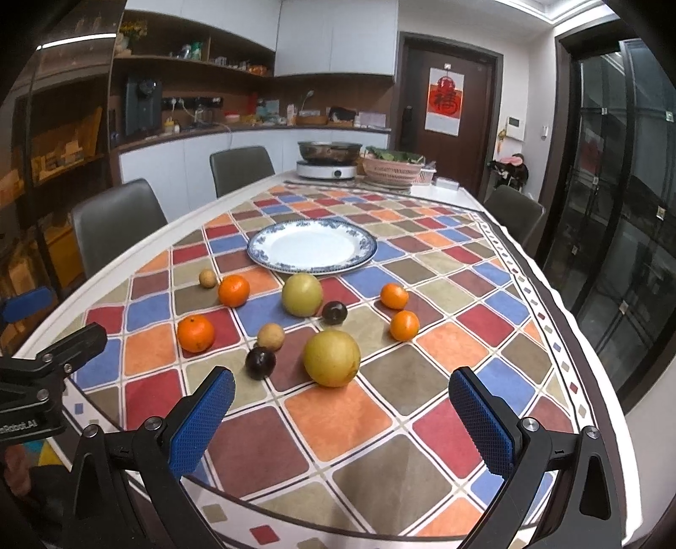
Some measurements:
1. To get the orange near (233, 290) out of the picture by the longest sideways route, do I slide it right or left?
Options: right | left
right
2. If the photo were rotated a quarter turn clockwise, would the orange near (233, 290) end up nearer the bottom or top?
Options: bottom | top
top
